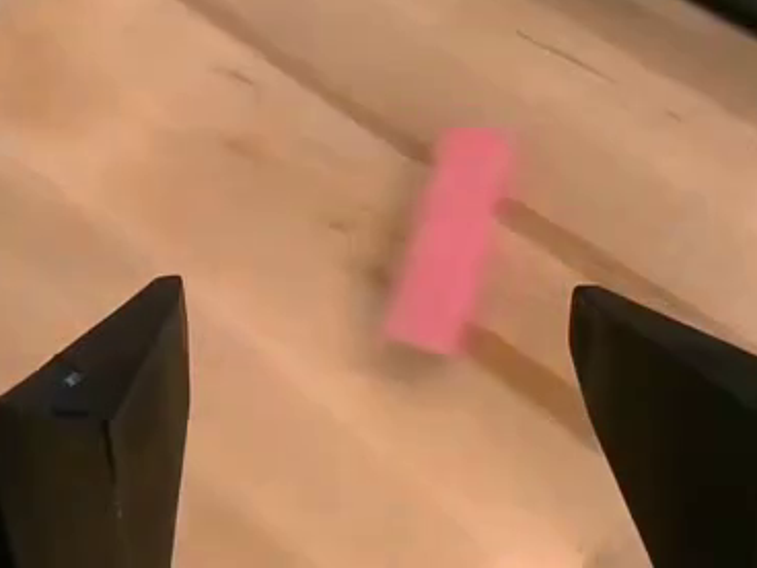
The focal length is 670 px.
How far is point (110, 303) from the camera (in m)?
0.262
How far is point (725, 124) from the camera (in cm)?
22.0
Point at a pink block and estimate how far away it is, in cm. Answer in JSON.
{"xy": [430, 309], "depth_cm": 22.0}
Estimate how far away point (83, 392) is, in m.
0.067
